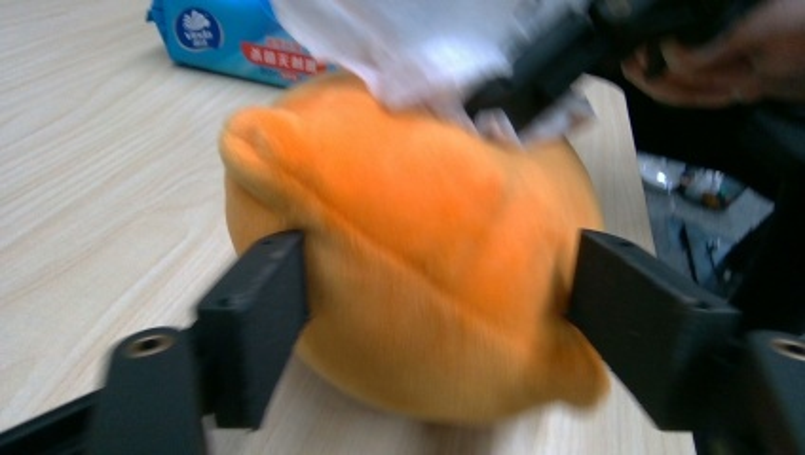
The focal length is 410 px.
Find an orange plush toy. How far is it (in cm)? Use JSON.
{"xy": [439, 215], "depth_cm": 10.0}
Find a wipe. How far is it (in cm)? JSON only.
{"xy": [424, 48], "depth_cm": 10.7}
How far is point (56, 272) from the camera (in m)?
0.168
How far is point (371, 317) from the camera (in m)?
0.088
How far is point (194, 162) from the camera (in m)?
0.230
